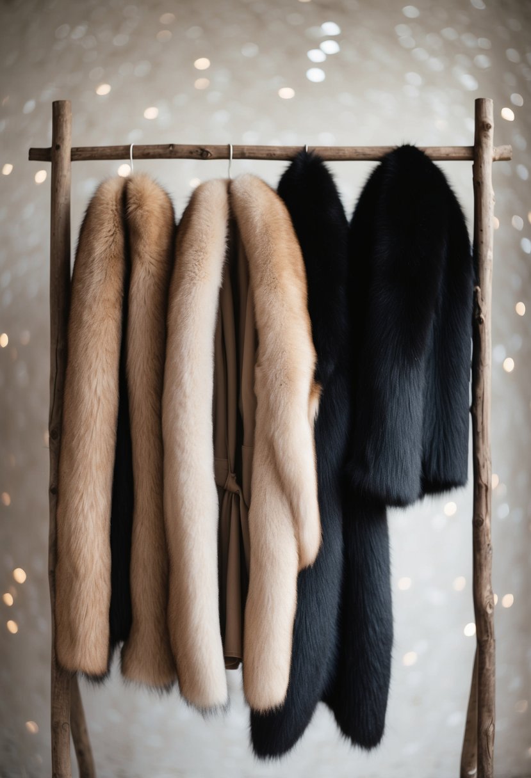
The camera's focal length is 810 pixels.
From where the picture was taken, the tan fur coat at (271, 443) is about 157.9 cm away.
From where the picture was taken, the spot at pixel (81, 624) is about 162.7 cm away.
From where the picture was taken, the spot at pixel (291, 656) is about 164.3 cm away.
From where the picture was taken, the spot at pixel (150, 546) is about 165.2 cm away.
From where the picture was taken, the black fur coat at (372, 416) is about 163.0 cm away.
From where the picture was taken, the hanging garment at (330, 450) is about 167.6 cm away.
